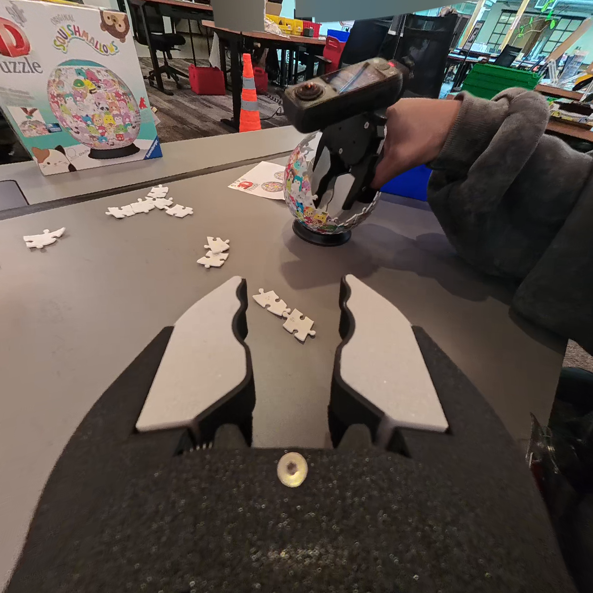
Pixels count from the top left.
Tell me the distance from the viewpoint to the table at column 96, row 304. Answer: The camera is 24.7cm from the table at column 96, row 304.
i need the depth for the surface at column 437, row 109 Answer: Depth: 26.2cm.
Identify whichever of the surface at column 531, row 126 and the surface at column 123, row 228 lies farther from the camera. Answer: The surface at column 123, row 228 lies farther out.
